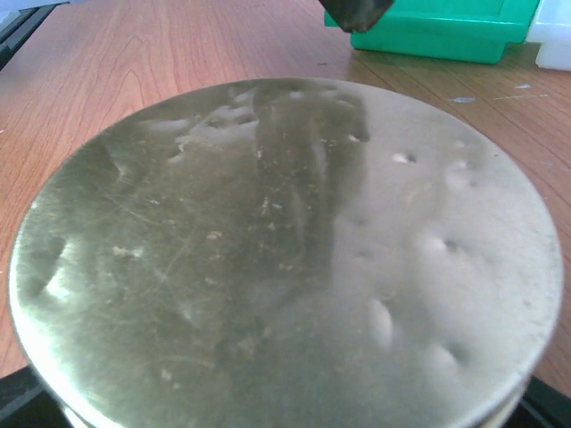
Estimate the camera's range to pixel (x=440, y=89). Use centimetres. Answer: approximately 20.9 cm
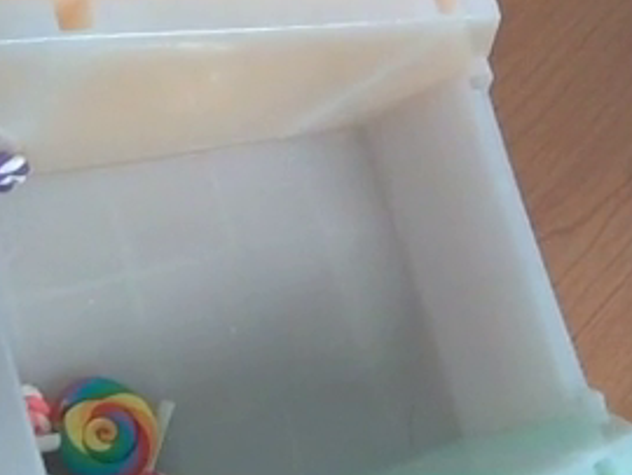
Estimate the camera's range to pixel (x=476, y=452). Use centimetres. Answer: approximately 24.0 cm
